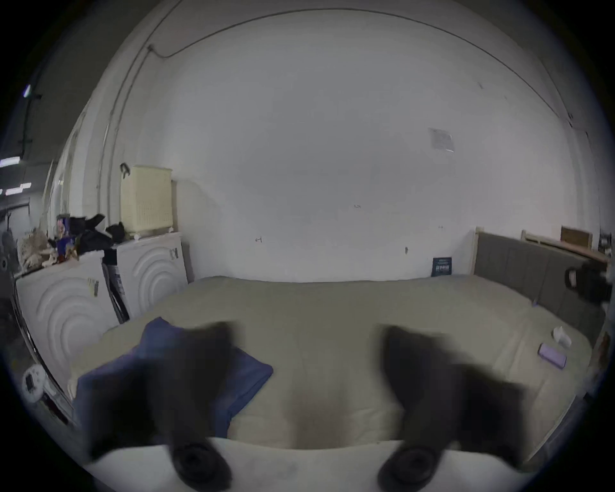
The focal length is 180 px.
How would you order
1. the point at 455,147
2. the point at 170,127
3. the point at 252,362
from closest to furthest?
the point at 252,362 < the point at 455,147 < the point at 170,127

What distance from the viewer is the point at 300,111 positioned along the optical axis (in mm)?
999

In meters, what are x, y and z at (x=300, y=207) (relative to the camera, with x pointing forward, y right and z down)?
(1.113, -0.044, -0.245)

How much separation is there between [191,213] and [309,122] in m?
1.083

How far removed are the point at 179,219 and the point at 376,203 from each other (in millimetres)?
1483

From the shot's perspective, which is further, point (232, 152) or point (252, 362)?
point (232, 152)

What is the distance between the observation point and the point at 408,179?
0.998 metres

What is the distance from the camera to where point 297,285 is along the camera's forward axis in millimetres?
1070

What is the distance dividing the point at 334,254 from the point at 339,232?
0.145 meters

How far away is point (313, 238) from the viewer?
3.724 ft

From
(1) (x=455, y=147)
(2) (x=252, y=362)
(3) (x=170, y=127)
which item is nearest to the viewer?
(2) (x=252, y=362)

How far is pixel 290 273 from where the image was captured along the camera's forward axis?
119.0 centimetres

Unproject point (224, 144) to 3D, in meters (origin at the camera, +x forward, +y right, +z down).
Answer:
(1.093, -0.604, -0.739)

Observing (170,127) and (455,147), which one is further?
(170,127)

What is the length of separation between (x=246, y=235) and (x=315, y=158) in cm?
67.9

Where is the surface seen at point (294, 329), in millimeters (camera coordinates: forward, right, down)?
(628, -51, 305)

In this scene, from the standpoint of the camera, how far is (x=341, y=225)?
3.618 ft

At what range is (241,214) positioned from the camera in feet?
3.822

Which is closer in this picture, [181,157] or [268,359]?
[268,359]

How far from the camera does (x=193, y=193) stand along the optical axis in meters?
1.184

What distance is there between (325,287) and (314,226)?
37.9 cm

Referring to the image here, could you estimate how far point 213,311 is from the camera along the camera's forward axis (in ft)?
2.373

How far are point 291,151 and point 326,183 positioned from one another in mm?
313
